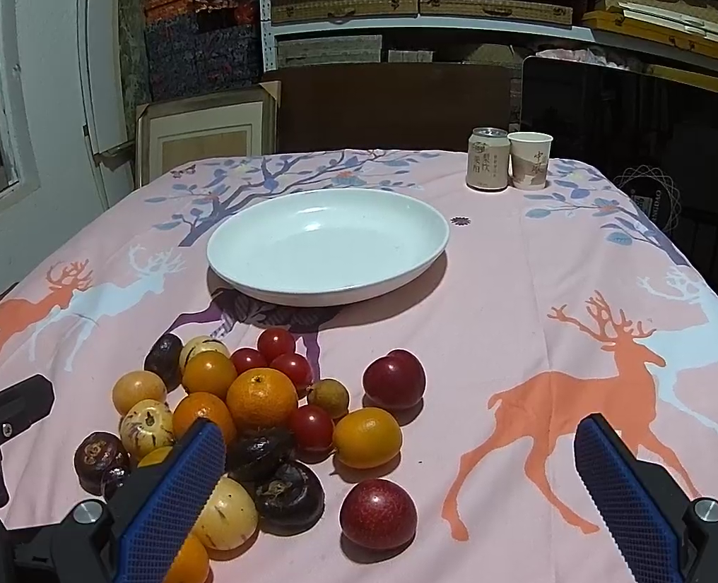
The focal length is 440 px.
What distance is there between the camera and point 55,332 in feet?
1.267

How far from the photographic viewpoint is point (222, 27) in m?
1.557

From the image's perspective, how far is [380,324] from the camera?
0.374 meters

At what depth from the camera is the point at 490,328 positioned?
35.7cm

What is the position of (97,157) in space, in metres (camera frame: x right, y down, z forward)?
(-1.074, -0.539, 1.482)

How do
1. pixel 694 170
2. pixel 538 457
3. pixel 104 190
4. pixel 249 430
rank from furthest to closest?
pixel 104 190, pixel 694 170, pixel 249 430, pixel 538 457

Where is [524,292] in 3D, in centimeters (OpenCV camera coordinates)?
(15.9, 0.1, 39.8)

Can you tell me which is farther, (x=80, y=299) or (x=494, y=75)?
(x=494, y=75)

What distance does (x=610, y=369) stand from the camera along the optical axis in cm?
30.1

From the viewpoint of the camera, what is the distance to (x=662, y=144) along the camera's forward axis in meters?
1.189

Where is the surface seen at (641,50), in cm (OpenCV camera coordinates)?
(97.7, -87.6, 113.0)

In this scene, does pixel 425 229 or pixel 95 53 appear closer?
pixel 425 229

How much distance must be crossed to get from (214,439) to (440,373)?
0.770 ft

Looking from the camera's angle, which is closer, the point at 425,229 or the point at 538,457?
the point at 538,457

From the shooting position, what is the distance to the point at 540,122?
4.172ft

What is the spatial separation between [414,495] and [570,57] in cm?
154.8

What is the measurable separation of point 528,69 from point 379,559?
1426 millimetres

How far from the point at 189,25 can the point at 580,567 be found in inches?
79.03

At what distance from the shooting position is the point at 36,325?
0.391 m

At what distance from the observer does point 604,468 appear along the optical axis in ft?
0.268

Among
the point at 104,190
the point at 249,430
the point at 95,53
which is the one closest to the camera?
the point at 249,430

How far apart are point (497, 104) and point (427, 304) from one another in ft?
4.076

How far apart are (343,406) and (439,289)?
0.591 ft
